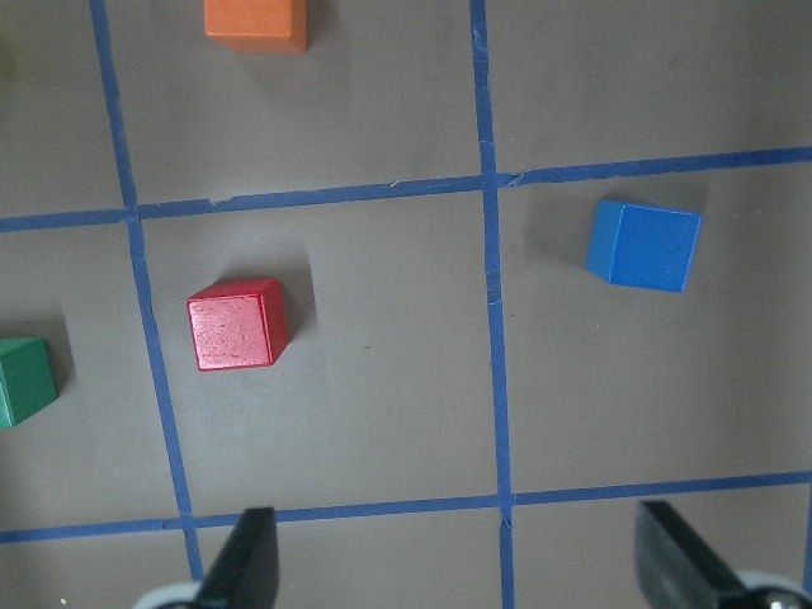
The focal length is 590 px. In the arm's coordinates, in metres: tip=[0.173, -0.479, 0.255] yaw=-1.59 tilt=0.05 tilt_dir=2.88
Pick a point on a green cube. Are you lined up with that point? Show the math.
Green cube: at (27, 379)
Where the gripper would land: (430, 328)
Gap right in the image ≈ -0.275 m
Gap up in the image ≈ -0.026 m
Image right, in the arm's axes = (cos(yaw), sin(yaw)) = (cos(-1.59), sin(-1.59)) = (-0.019, -1.000)
Image up, in the arm's axes = (-sin(yaw), cos(yaw)) = (1.000, -0.019)
Move = gap right · image right + gap up · image up = -0.275 · (-0.019, -1.000) + (-0.026) · (1.000, -0.019) = (-0.021, 0.275) m
New position = tip + move = (0.173, -0.479) + (-0.021, 0.275) = (0.152, -0.204) m
Distance to move = √((-0.021)² + 0.275²) = 0.276 m
Lined up (within 0.02 m)? 0.276 ≥ 0.02, so no
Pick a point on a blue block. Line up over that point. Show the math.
Blue block: at (641, 246)
Where the gripper would land: (430, 328)
Gap right in the image ≈ 0.126 m
Gap up in the image ≈ 0.058 m
Image right, in the arm's axes = (cos(yaw), sin(yaw)) = (cos(-1.59), sin(-1.59)) = (-0.019, -1.000)
Image up, in the arm's axes = (-sin(yaw), cos(yaw)) = (1.000, -0.019)
Move = gap right · image right + gap up · image up = 0.126 · (-0.019, -1.000) + 0.058 · (1.000, -0.019) = (0.056, -0.127) m
New position = tip + move = (0.173, -0.479) + (0.056, -0.127) = (0.229, -0.606) m
Distance to move = √(0.056² + (-0.127)²) = 0.139 m
Lined up before the move (within 0.02 m)? 0.139 ≥ 0.02, so no
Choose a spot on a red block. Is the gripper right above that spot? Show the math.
Red block: at (237, 316)
Where the gripper would land: (430, 328)
Gap right in the image ≈ -0.120 m
Gap up in the image ≈ 0.020 m
Image right, in the arm's axes = (cos(yaw), sin(yaw)) = (cos(-1.59), sin(-1.59)) = (-0.019, -1.000)
Image up, in the arm's axes = (-sin(yaw), cos(yaw)) = (1.000, -0.019)
Move = gap right · image right + gap up · image up = -0.120 · (-0.019, -1.000) + 0.020 · (1.000, -0.019) = (0.022, 0.120) m
New position = tip + move = (0.173, -0.479) + (0.022, 0.120) = (0.195, -0.359) m
Distance to move = √(0.022² + 0.120²) = 0.122 m
Lined up (within 0.02 m)? 0.122 ≥ 0.02, so no
